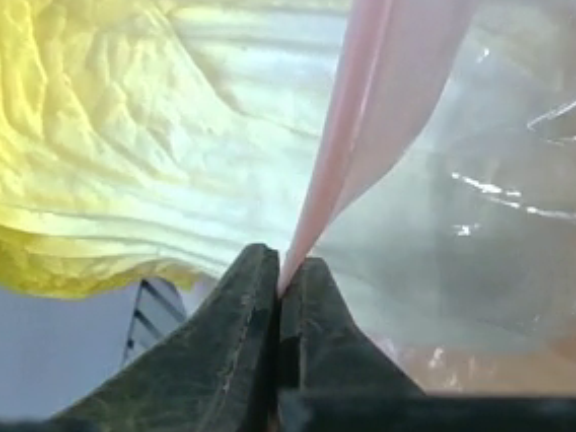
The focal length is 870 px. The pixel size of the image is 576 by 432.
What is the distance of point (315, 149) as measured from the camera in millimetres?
154

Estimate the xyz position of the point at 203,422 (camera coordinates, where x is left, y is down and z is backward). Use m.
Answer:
(0.007, 0.018, -0.079)

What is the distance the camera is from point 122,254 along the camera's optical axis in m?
0.189

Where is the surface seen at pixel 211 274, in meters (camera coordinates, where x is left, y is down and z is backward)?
(0.015, 0.012, -0.178)

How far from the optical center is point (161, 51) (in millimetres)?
171

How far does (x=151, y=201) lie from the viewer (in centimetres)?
17.7

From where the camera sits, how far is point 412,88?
5.85 inches

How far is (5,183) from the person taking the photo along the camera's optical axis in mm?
190

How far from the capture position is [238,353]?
10.0 centimetres

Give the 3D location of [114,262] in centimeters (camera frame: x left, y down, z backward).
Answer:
(3.8, 1.0, -19.5)

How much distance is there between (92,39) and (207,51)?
1.11 inches

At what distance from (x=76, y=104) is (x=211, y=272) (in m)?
0.045

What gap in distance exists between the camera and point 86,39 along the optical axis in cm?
17.9

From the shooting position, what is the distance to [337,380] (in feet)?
0.297
